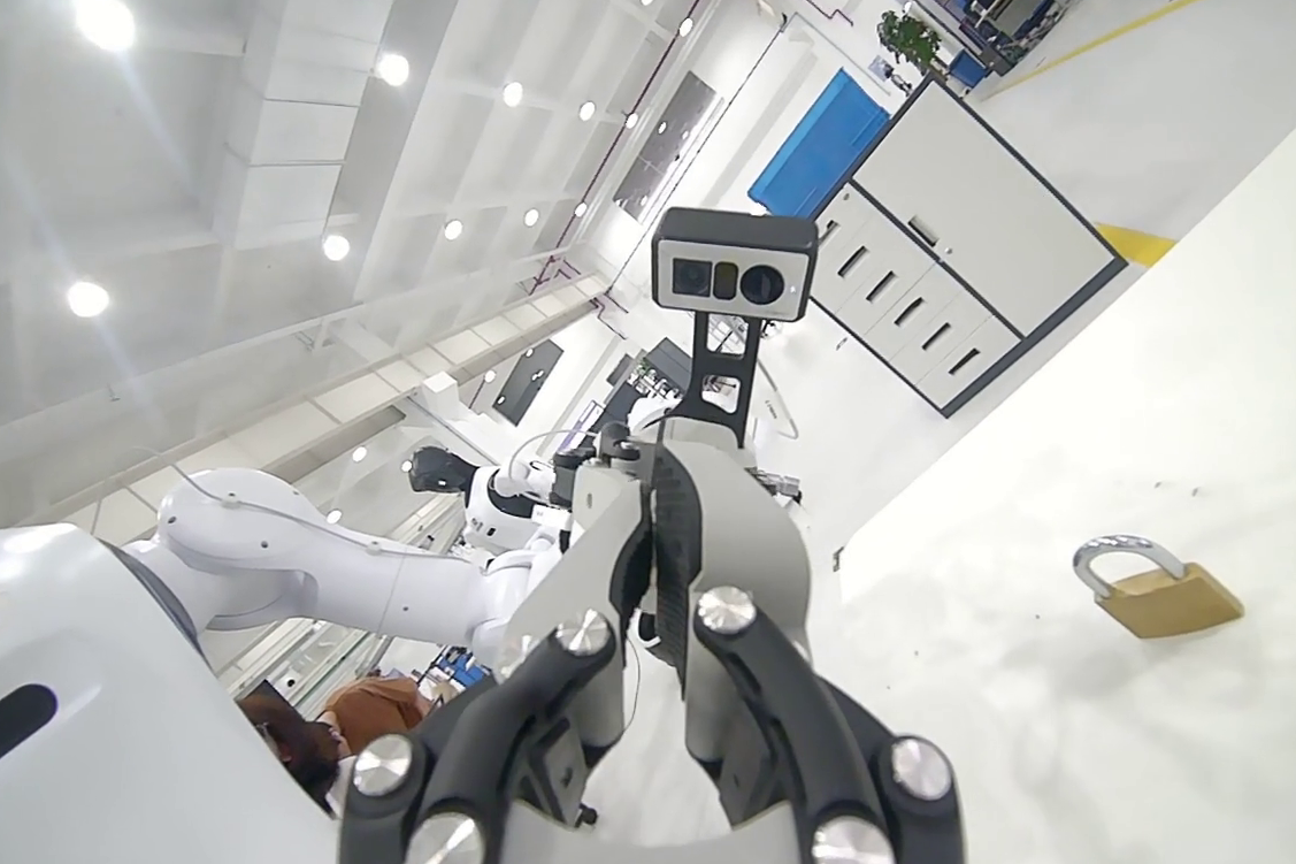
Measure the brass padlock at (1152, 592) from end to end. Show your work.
Physical size ≈ 6.4 cm
Edges: (1075, 552), (1216, 626)
Apparent size = √((1216 − 1075)² + (626 − 552)²) = 159 px
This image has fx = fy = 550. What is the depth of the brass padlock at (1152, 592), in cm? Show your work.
Depth = focal length × physical size ÷ apparent size = 550 × 6.4 ÷ 159 = 22.1 cm
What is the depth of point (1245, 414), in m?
0.266
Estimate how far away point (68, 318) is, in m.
2.535
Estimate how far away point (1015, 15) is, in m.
3.993
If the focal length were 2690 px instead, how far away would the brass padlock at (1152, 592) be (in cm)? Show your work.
Depth = focal length × physical size ÷ apparent size = 2690 × 6.4 ÷ 159 = 108.3 cm
